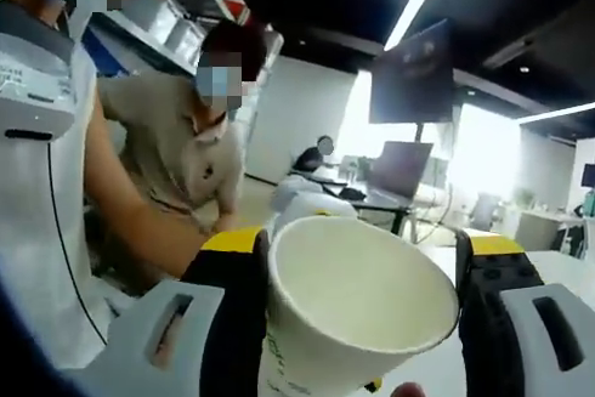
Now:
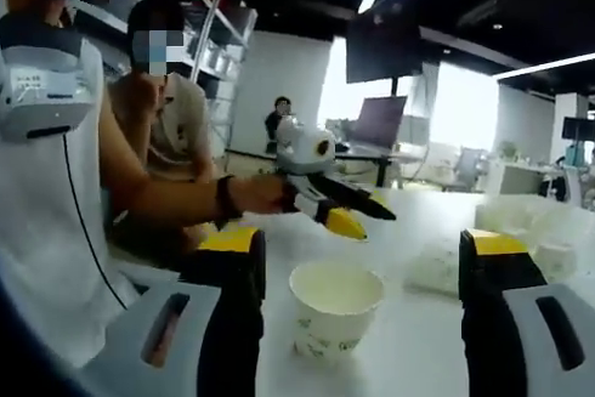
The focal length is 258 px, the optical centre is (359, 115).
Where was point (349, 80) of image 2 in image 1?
[371, 120]
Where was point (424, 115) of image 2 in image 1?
[443, 157]
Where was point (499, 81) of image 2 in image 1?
[522, 126]
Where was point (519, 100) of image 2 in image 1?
[540, 145]
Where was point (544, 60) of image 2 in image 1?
[568, 104]
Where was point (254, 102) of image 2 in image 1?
[273, 130]
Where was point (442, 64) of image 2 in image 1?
[465, 106]
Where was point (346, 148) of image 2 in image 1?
[364, 196]
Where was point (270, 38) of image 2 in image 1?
[293, 65]
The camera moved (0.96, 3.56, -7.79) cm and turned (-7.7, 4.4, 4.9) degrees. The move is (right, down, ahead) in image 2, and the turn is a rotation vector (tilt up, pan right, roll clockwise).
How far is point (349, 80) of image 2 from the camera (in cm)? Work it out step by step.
In image 1: (371, 120)
Lens distortion: small
Corrected for the turn = (371, 120) rotated by (7.7, -4.4, -4.9) degrees = (350, 85)
Shift in y = 85 - 80 = 5 px, too small to triangulate
Estimated depth: about 133.4 cm
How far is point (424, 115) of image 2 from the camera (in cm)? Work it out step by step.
In image 1: (443, 157)
Lens distortion: small
Corrected for the turn = (443, 157) rotated by (7.7, -4.4, -4.9) degrees = (422, 115)
Shift in x = 422 - 424 = -2 px, too small to triangulate
Estimated depth: about 514.3 cm
